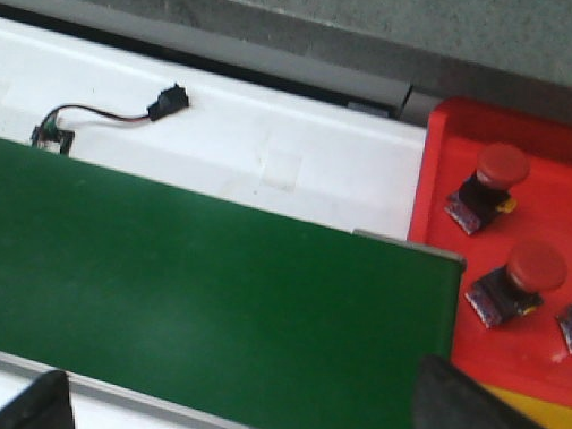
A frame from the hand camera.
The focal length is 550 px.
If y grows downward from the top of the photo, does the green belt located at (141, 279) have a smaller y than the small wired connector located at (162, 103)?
No
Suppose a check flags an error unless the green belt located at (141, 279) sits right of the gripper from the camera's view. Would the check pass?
No
